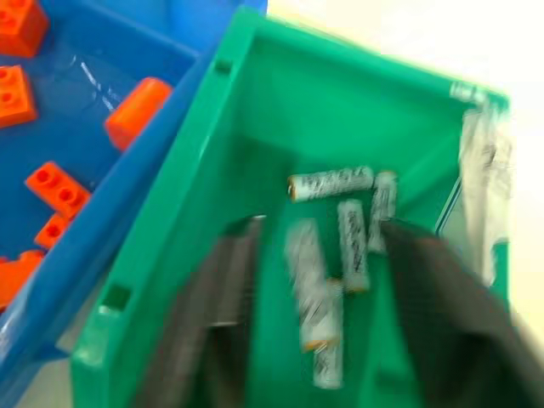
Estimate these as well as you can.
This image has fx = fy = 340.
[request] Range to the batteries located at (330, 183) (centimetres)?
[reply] 18.8 centimetres
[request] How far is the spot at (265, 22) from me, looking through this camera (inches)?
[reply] 5.2 inches
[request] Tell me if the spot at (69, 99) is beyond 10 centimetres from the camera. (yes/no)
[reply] yes
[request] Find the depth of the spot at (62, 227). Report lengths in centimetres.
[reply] 15.8 centimetres
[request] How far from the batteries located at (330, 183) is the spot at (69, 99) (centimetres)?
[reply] 15.9 centimetres
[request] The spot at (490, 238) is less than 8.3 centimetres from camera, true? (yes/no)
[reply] no
